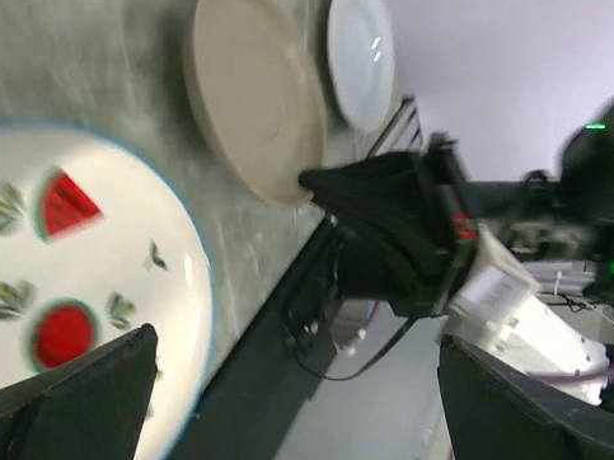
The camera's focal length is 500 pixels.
> gripper too close to the taupe plate at 251,75. which way should it move sideways, left or right?
right
> which way does the pale white plate at 54,244 move in the image to get to the taupe plate at 251,75, up or down?
up
> In the photo, is the taupe plate at 251,75 right or left of the pale white plate at 54,244?
right
